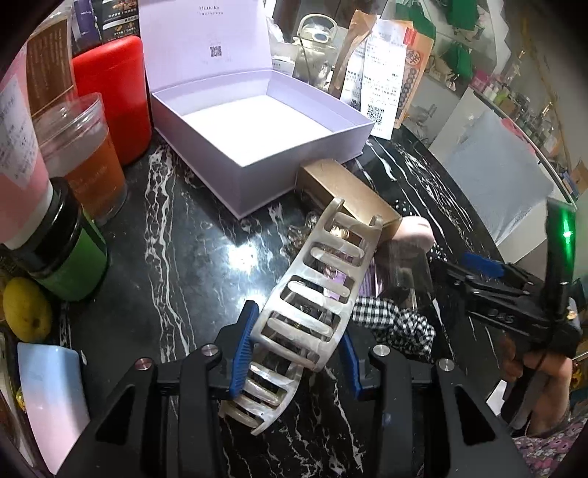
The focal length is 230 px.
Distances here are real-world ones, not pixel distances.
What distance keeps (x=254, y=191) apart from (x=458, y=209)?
0.346m

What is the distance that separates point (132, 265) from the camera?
15.4cm

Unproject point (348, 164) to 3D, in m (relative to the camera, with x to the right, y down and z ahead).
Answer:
(0.075, -0.115, 0.286)

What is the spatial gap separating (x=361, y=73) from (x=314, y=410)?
46.1cm

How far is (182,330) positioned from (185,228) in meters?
0.089

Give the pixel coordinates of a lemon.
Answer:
[26,309]

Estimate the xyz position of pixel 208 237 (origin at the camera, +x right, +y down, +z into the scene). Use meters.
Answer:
(-0.072, -0.010, 0.184)

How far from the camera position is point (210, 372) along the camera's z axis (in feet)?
0.222

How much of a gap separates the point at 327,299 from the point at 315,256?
0.023m

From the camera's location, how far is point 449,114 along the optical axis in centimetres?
145.8

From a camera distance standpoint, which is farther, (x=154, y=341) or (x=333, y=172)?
(x=333, y=172)

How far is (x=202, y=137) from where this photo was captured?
168 mm

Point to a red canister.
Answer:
(110, 96)

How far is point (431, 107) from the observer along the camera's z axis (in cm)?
160.3

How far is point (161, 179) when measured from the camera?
205mm

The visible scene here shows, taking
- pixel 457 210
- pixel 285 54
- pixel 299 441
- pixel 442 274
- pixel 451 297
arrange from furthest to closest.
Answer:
pixel 285 54, pixel 457 210, pixel 451 297, pixel 442 274, pixel 299 441

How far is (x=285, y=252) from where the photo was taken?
7.62 inches

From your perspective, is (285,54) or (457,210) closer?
(457,210)

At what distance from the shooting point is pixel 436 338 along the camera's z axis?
17.9 cm

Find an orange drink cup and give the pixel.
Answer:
(88, 165)
